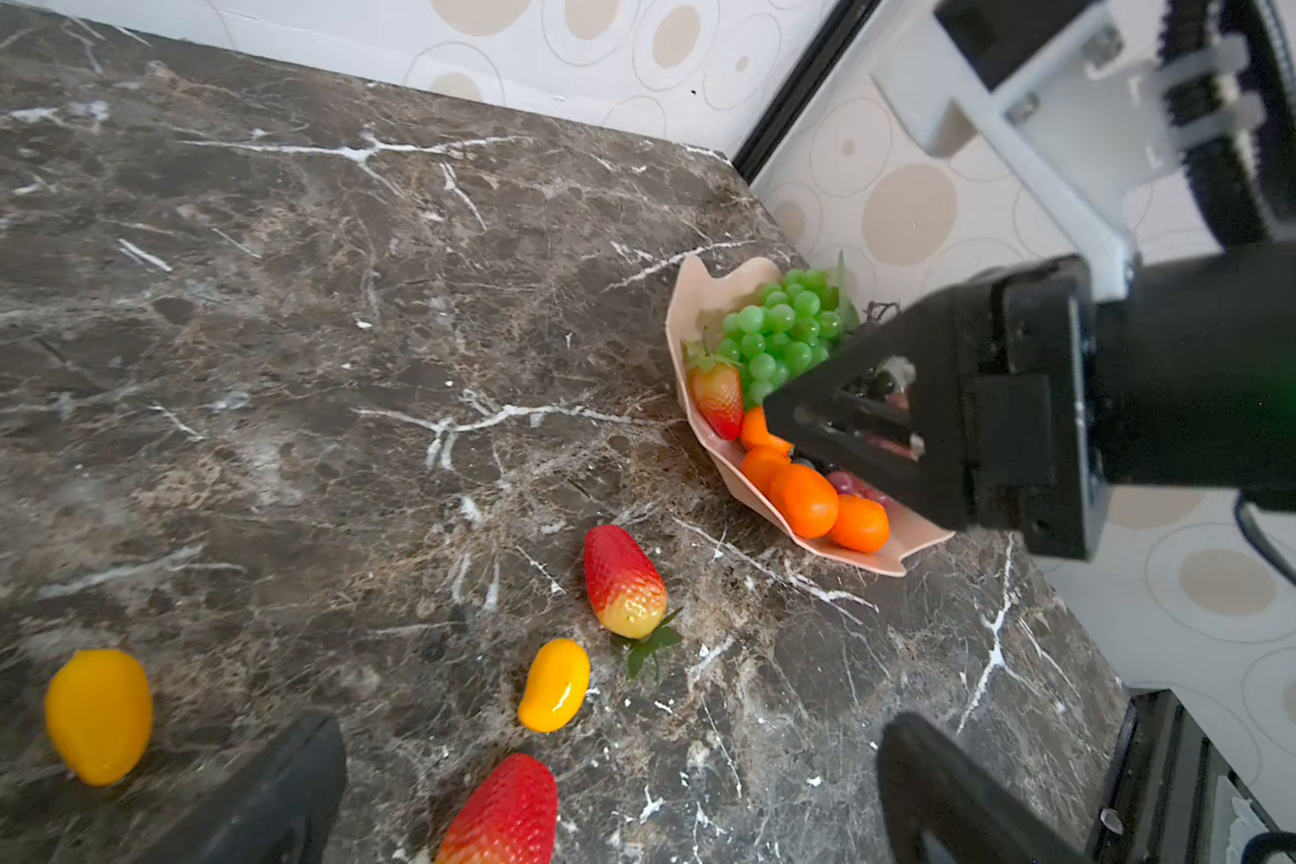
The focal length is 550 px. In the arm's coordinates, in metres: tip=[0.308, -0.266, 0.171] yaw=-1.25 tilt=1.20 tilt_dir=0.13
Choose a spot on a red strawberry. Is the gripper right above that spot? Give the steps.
Red strawberry: at (493, 857)
Going straight down, the gripper lands at: (410, 843)
Offset right in the picture: about 0.024 m
Offset up in the picture: about -0.005 m
Picture right, in the arm's axes = (cos(yaw), sin(yaw)) = (cos(-1.25), sin(-1.25)) = (0.315, -0.949)
Picture up, in the arm's axes = (-sin(yaw), cos(yaw)) = (0.949, 0.315)
Move = offset right * picture right + offset up * picture up = 0.024 * (0.315, -0.949) + (-0.005) * (0.949, 0.315) = (0.003, -0.024) m
Target = tip + move = (0.308, -0.266) + (0.003, -0.024) = (0.311, -0.290) m
Length of the move = sqrt(0.003^2 + (-0.024)^2) = 0.024 m
Lined up (within 0.02 m)? 0.024 >= 0.02, so no
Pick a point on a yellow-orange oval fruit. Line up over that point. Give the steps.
Yellow-orange oval fruit: at (96, 700)
Going straight down, the gripper lands at: (410, 843)
Offset right in the picture: about -0.107 m
Offset up in the picture: about 0.029 m
Picture right, in the arm's axes = (cos(yaw), sin(yaw)) = (cos(-1.25), sin(-1.25)) = (0.315, -0.949)
Picture up, in the arm's axes = (-sin(yaw), cos(yaw)) = (0.949, 0.315)
Move = offset right * picture right + offset up * picture up = -0.107 * (0.315, -0.949) + 0.029 * (0.949, 0.315) = (-0.006, 0.111) m
Target = tip + move = (0.308, -0.266) + (-0.006, 0.111) = (0.302, -0.155) m
Length of the move = sqrt((-0.006)^2 + 0.111^2) = 0.111 m
Already lined up (within 0.02 m)? 0.111 >= 0.02, so no
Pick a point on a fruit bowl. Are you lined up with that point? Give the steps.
Fruit bowl: at (706, 295)
Going straight down, the gripper lands at: (410, 843)
Offset right in the picture: about 0.141 m
Offset up in the picture: about 0.325 m
Picture right, in the arm's axes = (cos(yaw), sin(yaw)) = (cos(-1.25), sin(-1.25)) = (0.315, -0.949)
Picture up, in the arm's axes = (-sin(yaw), cos(yaw)) = (0.949, 0.315)
Move = offset right * picture right + offset up * picture up = 0.141 * (0.315, -0.949) + 0.325 * (0.949, 0.315) = (0.353, -0.031) m
Target = tip + move = (0.308, -0.266) + (0.353, -0.031) = (0.661, -0.297) m
Length of the move = sqrt(0.353^2 + (-0.031)^2) = 0.354 m
Lined up (within 0.02 m)? 0.354 >= 0.02, so no
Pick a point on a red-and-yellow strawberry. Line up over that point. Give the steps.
Red-and-yellow strawberry: at (711, 373)
Going straight down, the gripper lands at: (410, 843)
Offset right in the picture: about 0.137 m
Offset up in the picture: about 0.248 m
Picture right, in the arm's axes = (cos(yaw), sin(yaw)) = (cos(-1.25), sin(-1.25)) = (0.315, -0.949)
Picture up, in the arm's axes = (-sin(yaw), cos(yaw)) = (0.949, 0.315)
Move = offset right * picture right + offset up * picture up = 0.137 * (0.315, -0.949) + 0.248 * (0.949, 0.315) = (0.279, -0.052) m
Target = tip + move = (0.308, -0.266) + (0.279, -0.052) = (0.587, -0.318) m
Length of the move = sqrt(0.279^2 + (-0.052)^2) = 0.284 m
Already lined up (within 0.02 m)? 0.284 >= 0.02, so no
